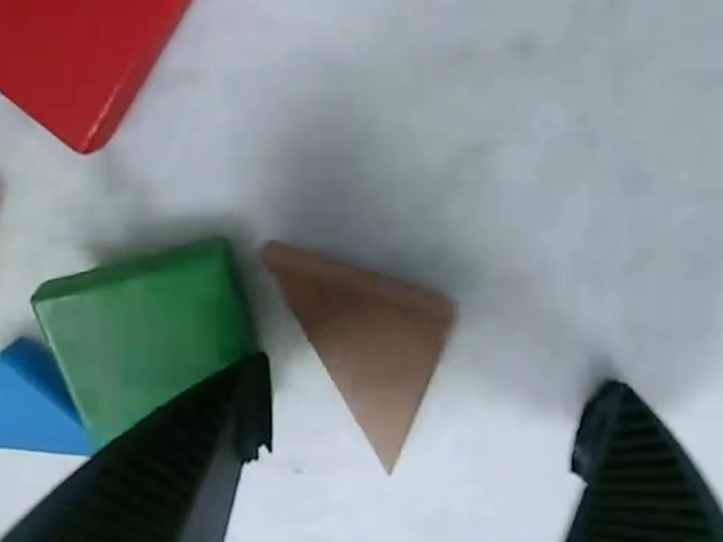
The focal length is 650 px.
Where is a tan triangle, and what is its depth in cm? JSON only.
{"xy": [376, 329], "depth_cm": 12.2}
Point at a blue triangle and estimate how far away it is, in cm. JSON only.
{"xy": [18, 409], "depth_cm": 13.7}
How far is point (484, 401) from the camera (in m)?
0.126
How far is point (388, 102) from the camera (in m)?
0.110
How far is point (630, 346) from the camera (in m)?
0.117
